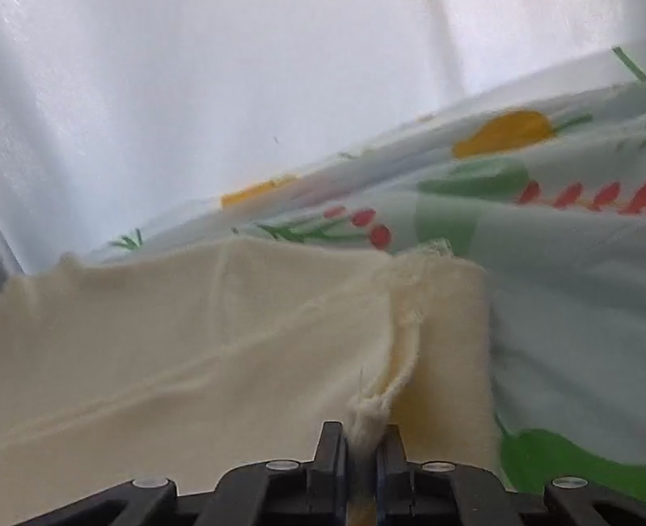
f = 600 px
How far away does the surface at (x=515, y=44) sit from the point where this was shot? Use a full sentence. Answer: From the lens, the surface at (x=515, y=44) is about 38.3 cm away.
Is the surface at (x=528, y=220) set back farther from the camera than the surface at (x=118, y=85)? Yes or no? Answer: no
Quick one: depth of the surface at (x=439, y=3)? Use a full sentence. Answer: The range from the camera to the surface at (x=439, y=3) is 36.4 cm.
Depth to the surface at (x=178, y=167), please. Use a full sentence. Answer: From the lens, the surface at (x=178, y=167) is about 41.1 cm away.
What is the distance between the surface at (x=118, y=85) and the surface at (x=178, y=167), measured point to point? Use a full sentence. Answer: The distance separating the surface at (x=118, y=85) and the surface at (x=178, y=167) is roughly 7.5 cm.
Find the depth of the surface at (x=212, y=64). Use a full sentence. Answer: The depth of the surface at (x=212, y=64) is 37.0 cm.
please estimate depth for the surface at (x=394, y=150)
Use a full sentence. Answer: By my estimate, the surface at (x=394, y=150) is 38.1 cm from the camera.
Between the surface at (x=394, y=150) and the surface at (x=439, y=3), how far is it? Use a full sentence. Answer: The estimated distance from the surface at (x=394, y=150) to the surface at (x=439, y=3) is 10.3 cm.
